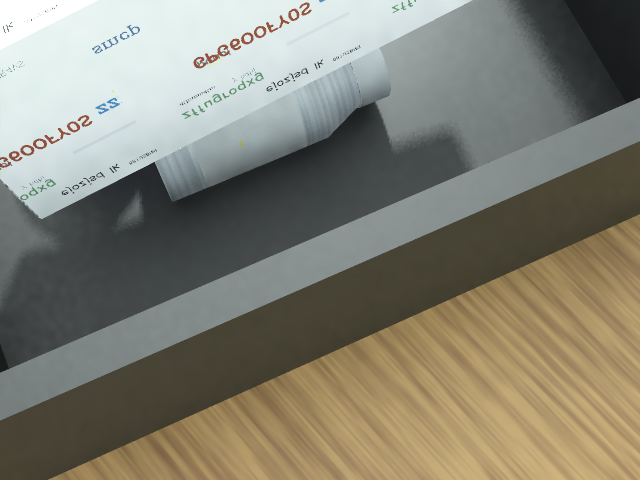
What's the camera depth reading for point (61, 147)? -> 0.279 m.
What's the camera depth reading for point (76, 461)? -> 0.336 m.
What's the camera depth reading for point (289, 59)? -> 0.288 m.
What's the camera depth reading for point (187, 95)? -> 0.282 m.
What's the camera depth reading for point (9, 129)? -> 0.265 m.
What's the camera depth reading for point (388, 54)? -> 0.396 m.
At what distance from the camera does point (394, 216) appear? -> That's 0.251 m.
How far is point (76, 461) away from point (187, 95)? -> The distance is about 0.146 m.
